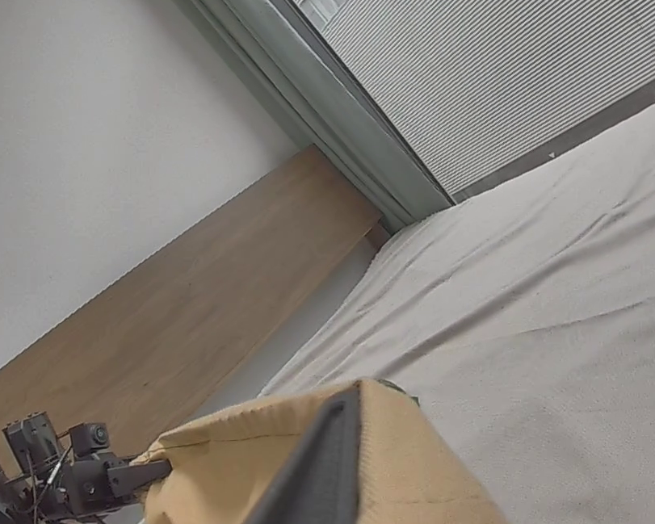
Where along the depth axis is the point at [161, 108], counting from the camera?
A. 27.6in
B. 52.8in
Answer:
B
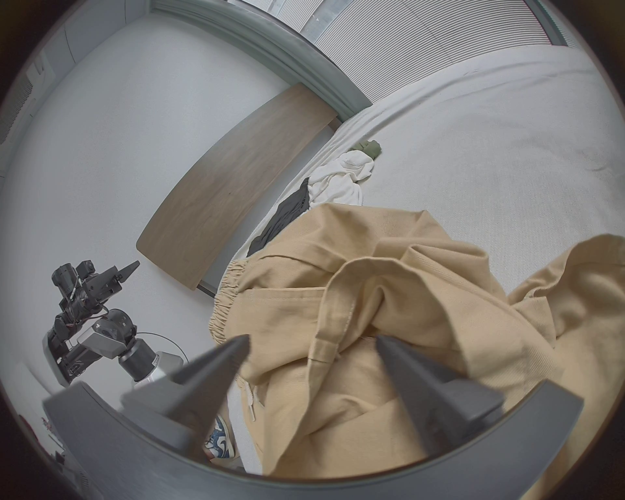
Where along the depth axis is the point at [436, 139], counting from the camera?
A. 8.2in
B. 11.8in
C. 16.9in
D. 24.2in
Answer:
A
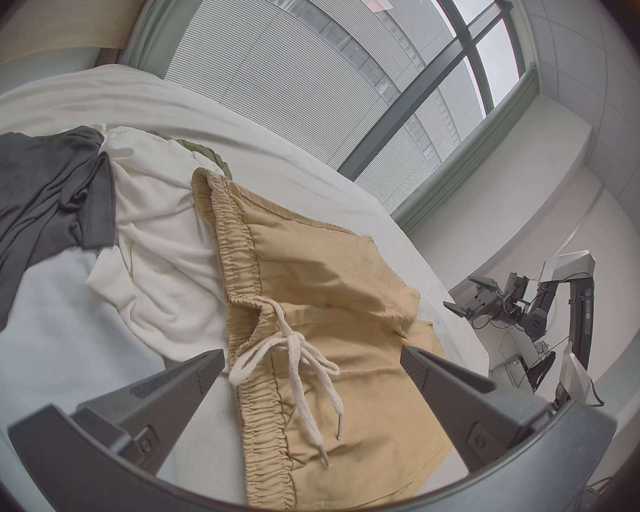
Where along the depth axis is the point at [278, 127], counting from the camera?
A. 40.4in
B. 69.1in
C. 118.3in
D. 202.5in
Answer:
A
